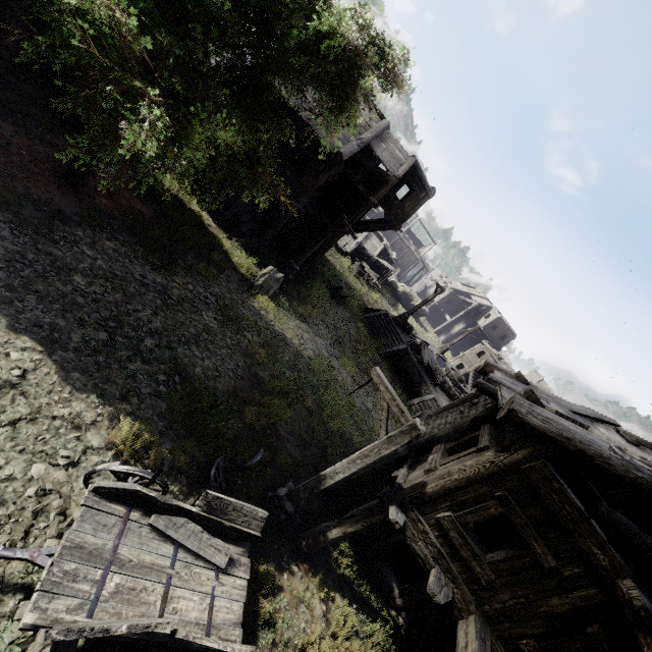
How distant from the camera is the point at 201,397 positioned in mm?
7879

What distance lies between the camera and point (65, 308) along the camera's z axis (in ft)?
23.6

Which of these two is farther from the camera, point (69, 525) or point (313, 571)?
point (313, 571)

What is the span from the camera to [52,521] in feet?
15.5

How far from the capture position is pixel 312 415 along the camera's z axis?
40.4ft

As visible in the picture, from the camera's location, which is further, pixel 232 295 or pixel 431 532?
pixel 232 295

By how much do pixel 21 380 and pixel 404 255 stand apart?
48964 millimetres

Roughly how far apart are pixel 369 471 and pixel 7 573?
24.6ft

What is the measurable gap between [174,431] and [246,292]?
8.06m

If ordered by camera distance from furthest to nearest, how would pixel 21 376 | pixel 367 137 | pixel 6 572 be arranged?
pixel 367 137 > pixel 21 376 > pixel 6 572

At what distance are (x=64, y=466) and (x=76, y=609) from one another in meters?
2.28

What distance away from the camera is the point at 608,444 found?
17.5 ft

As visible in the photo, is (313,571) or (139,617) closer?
(139,617)

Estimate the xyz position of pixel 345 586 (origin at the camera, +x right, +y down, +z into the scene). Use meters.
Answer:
(0.50, 6.60, 8.27)

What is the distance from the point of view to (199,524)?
5414 millimetres

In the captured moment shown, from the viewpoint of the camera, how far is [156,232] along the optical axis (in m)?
11.7

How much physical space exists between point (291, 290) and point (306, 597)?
14.7 m

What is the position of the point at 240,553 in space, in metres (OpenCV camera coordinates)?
(-1.52, 4.08, 5.84)

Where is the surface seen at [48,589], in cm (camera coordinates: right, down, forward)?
(-310, 294, 363)

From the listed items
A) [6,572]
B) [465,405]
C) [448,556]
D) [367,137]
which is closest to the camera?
[6,572]

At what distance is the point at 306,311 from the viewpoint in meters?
18.9

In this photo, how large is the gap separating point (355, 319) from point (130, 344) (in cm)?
1819

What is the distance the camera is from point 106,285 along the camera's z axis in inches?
336
